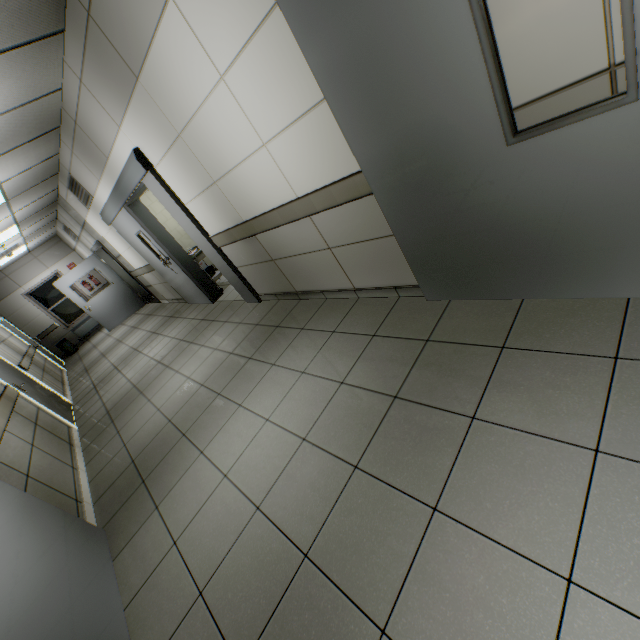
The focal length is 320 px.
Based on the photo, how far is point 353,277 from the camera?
10.2 feet

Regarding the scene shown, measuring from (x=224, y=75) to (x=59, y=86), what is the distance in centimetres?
274

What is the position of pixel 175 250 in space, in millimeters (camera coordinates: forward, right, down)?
(5672, -2561, -1232)

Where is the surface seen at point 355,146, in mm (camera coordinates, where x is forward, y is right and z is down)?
(1984, 220, -1076)

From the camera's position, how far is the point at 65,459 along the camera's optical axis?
372cm

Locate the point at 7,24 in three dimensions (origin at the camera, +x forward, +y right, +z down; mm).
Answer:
(2436, -2378, -2249)

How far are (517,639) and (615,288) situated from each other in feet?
5.46

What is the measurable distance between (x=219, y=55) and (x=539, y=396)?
9.38 feet

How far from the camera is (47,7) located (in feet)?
8.32

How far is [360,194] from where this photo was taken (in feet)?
7.44

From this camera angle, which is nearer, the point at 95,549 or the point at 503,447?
the point at 503,447

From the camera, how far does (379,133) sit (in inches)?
72.3

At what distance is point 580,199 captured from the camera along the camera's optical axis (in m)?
1.51

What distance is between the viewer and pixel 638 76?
1.14 meters

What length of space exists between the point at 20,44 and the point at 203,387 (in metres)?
3.48

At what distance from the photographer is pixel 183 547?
212 centimetres

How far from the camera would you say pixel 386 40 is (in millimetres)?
1495

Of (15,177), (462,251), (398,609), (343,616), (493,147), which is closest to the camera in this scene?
(398,609)

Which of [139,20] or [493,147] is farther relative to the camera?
[139,20]

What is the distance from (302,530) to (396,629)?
646 millimetres

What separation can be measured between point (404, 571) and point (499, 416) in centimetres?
84

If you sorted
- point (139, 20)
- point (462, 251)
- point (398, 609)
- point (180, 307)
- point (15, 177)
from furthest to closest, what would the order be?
1. point (180, 307)
2. point (15, 177)
3. point (139, 20)
4. point (462, 251)
5. point (398, 609)

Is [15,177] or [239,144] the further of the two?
[15,177]
